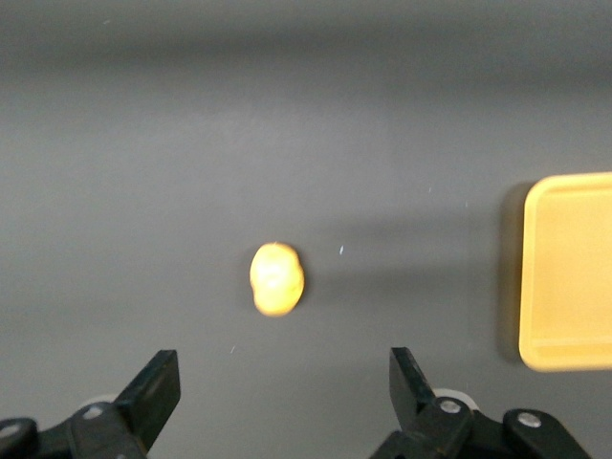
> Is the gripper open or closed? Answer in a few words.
It is open.
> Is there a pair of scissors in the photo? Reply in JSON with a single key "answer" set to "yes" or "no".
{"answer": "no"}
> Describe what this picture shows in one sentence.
A small lumpy yellow object lies on a plain grey surface, with part of a yellow tray at the right edge and two black gripper fingers spread apart at the bottom.
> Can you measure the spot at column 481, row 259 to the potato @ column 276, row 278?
Best guess: 28.3 centimetres.
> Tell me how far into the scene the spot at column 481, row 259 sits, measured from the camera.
51.0 centimetres from the camera.
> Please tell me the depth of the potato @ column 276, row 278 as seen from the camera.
That's 47.6 centimetres.
